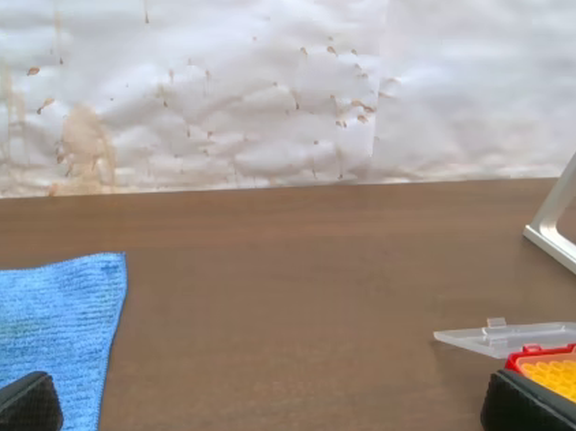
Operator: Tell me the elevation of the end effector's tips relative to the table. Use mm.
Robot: The tips are 172 mm up.
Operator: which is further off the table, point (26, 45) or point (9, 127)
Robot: Point (26, 45) is higher.
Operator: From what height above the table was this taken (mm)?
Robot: It's 251 mm up.
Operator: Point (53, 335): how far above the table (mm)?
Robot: It's 0 mm up.
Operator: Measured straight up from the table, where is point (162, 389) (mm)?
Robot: Its height is 0 mm.
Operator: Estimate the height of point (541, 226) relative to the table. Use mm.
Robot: It's 20 mm up.
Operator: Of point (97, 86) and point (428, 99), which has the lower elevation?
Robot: Point (428, 99) is lower.
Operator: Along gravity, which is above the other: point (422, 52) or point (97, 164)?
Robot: Point (422, 52) is higher.
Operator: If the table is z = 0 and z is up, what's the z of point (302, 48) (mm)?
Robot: It's 181 mm up.
